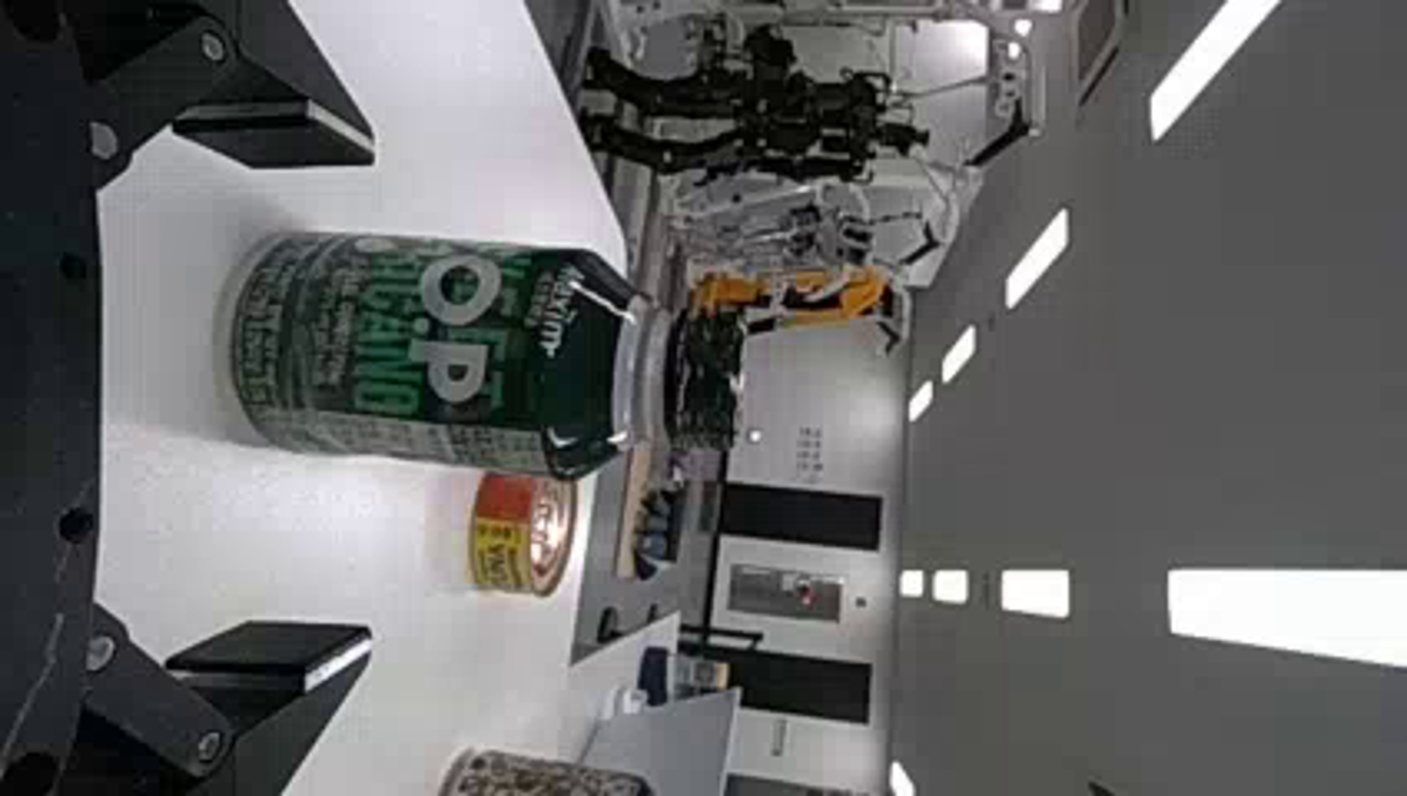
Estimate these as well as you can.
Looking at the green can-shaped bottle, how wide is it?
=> Roughly 6.0 centimeters.
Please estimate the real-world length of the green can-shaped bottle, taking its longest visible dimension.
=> Roughly 11.7 centimeters.
